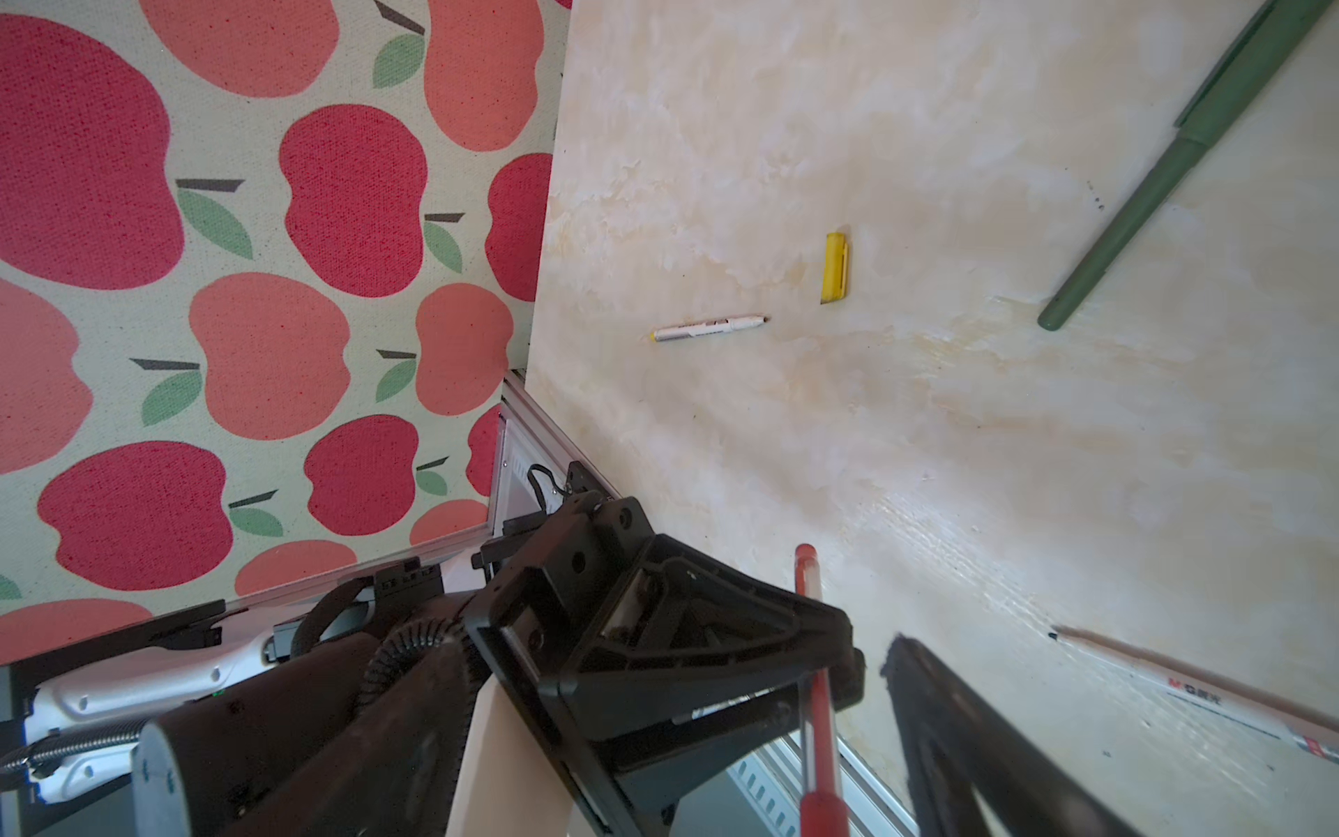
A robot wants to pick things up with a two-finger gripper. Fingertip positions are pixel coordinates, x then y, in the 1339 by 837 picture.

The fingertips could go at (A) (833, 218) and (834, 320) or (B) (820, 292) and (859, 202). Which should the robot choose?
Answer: A

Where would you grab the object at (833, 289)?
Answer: [[834, 342], [842, 194]]

